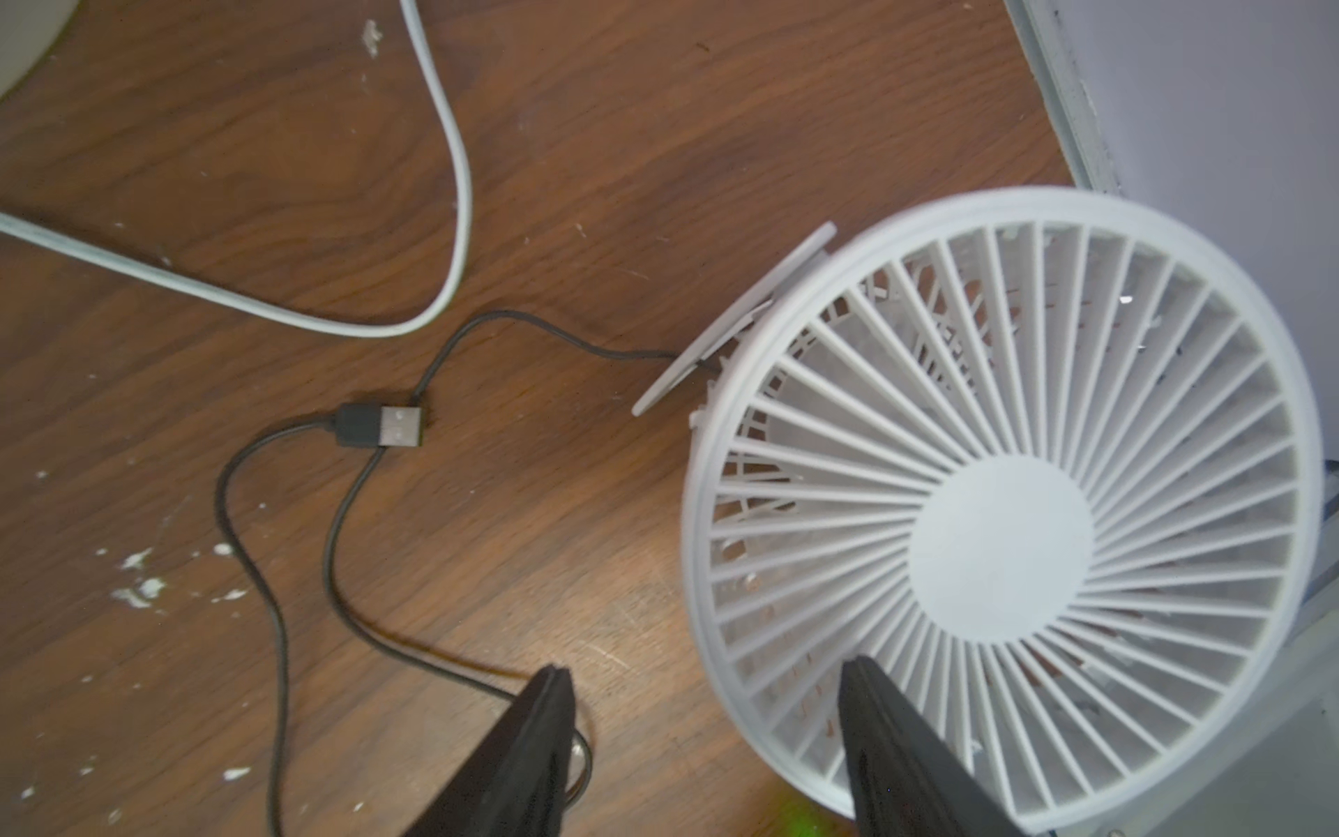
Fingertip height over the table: 3.6 inches
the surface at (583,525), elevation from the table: 0.0 inches
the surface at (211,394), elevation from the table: 0.0 inches
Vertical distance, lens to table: 7.2 inches
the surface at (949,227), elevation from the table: 3.7 inches
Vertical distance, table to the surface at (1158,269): 4.1 inches
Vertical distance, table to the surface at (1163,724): 3.8 inches
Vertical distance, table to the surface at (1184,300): 4.1 inches
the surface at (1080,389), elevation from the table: 3.8 inches
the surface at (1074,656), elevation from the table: 3.6 inches
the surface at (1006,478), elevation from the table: 3.6 inches
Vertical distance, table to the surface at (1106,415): 3.9 inches
